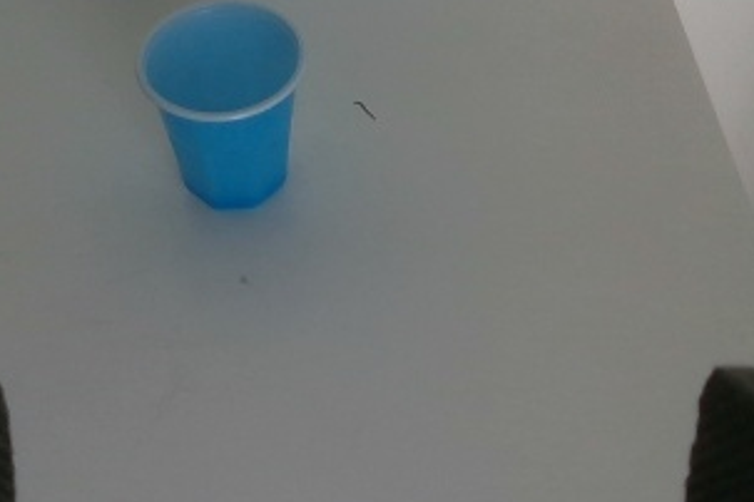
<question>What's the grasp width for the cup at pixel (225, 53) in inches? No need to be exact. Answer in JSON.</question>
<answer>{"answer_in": 2}</answer>
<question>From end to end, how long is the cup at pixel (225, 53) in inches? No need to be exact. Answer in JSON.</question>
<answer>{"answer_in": 4}</answer>
